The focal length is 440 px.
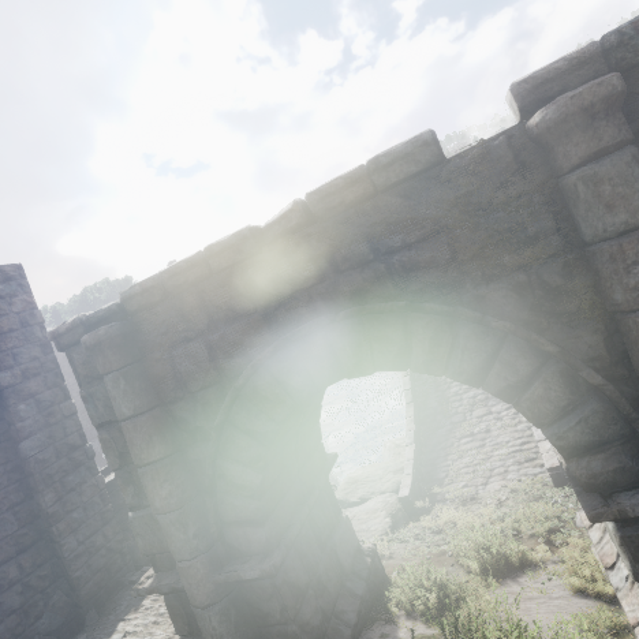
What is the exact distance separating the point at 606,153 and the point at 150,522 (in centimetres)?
657

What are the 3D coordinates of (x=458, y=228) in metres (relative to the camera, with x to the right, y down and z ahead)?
(1.31, -0.88, 4.28)

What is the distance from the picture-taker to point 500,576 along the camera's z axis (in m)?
7.16

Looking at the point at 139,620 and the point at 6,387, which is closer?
the point at 139,620

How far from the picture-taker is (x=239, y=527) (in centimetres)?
554

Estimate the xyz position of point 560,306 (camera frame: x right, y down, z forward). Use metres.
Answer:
(2.17, -0.13, 4.16)

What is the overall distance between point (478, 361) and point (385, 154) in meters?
2.20

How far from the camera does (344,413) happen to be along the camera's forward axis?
98.8 ft

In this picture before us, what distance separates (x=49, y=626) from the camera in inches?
317

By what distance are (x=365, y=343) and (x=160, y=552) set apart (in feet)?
13.7

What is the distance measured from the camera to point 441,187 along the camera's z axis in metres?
4.26

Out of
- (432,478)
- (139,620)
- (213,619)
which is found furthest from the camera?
(432,478)

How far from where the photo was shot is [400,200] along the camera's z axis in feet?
14.4

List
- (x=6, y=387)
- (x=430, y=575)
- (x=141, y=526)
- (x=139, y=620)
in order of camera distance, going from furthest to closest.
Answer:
1. (x=6, y=387)
2. (x=139, y=620)
3. (x=430, y=575)
4. (x=141, y=526)

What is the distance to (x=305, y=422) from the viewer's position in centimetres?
692

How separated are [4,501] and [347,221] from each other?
846 cm

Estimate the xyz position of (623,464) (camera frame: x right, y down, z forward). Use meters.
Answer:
(2.71, 1.30, 4.21)

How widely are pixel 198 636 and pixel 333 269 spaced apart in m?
5.40

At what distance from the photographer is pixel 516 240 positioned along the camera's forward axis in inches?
164

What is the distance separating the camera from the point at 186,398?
550 cm

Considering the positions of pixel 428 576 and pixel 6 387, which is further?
pixel 6 387

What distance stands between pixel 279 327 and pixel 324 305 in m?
0.60
